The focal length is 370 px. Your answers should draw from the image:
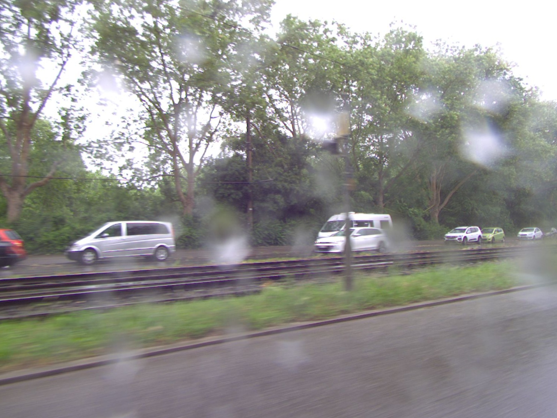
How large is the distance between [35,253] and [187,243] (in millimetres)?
13385

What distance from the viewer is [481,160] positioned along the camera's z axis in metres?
50.1

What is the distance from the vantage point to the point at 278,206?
104 ft

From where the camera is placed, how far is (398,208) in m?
37.5

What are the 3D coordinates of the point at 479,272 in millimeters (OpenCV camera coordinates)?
(4613, 1408, 8859)

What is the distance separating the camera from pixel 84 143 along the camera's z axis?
2587cm

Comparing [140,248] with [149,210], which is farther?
[149,210]

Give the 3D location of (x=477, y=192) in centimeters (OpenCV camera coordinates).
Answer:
(2393, -193, 4681)

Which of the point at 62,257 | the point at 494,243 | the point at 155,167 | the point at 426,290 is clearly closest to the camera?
the point at 426,290

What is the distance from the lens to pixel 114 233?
15930 mm

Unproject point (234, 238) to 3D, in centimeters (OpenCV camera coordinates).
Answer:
(-321, 208, 2662)

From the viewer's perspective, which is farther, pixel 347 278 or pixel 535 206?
pixel 535 206

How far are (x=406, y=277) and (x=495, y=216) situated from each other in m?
53.8

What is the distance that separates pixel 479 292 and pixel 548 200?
73621 mm

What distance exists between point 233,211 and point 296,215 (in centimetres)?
549

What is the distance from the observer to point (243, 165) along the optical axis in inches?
1064

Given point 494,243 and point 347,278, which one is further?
point 494,243

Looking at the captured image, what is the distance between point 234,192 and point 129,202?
7275 millimetres

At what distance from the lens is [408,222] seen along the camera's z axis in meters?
40.0

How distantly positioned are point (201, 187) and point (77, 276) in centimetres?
1839

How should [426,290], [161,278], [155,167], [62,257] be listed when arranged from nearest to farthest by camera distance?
[426,290] < [161,278] < [62,257] < [155,167]

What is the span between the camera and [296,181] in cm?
2883

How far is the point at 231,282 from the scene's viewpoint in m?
8.64
